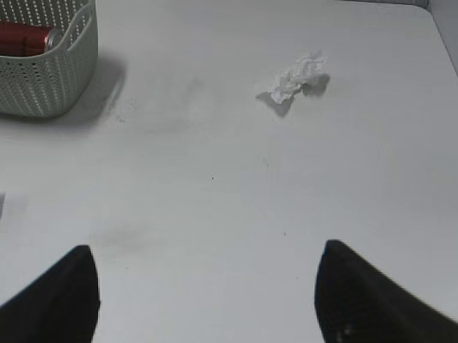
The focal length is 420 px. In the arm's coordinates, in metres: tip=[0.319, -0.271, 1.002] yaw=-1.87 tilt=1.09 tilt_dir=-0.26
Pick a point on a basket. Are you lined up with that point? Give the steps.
Basket: pixel (23, 81)
Where the gripper would land if lowered straight down: below the image
Error right in the image ≈ -0.182 m
Error up in the image ≈ 0.278 m
Image right, in the arm's axes = (cos(yaw), sin(yaw)) = (cos(-1.87), sin(-1.87)) = (-0.295, -0.956)
Image up, in the arm's axes = (-sin(yaw), cos(yaw)) = (0.956, -0.295)
Move = error right × image right + error up × image up = -0.182 × (-0.295, -0.956) + 0.278 × (0.956, -0.295) = (0.319, 0.092) m
Goal = tip + move = (0.319, -0.271) + (0.319, 0.092) = (0.638, -0.179) m
Distance to move = √(0.319² + 0.092²) = 0.332 m
Lined up (within 0.02 m)? 0.332 ≥ 0.02, so no
